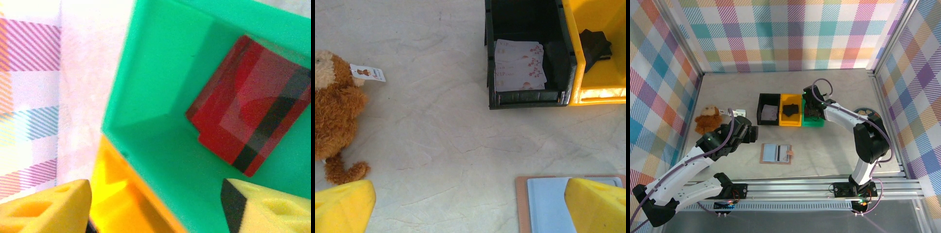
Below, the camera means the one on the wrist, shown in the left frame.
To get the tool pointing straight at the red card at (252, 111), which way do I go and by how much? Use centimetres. right by 7.4 and up by 1.3
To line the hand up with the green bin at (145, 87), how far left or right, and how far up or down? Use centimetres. left by 0.8 and up by 2.5
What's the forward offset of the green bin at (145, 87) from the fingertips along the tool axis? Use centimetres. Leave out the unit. 8.4
